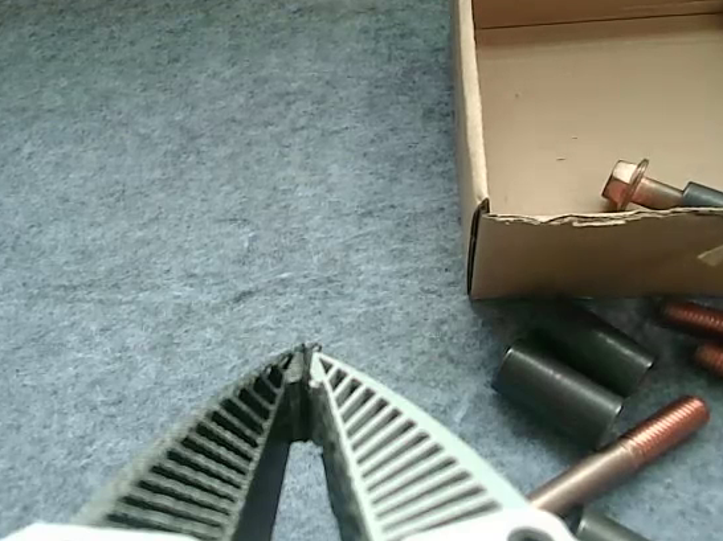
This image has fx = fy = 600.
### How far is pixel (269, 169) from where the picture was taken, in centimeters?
25 cm

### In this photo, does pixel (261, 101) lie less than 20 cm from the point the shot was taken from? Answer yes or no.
No

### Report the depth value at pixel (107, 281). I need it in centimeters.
23 cm

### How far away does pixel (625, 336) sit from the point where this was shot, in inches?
7 in

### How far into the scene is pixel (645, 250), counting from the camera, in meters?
0.18 m

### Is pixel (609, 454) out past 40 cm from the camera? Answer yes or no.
No

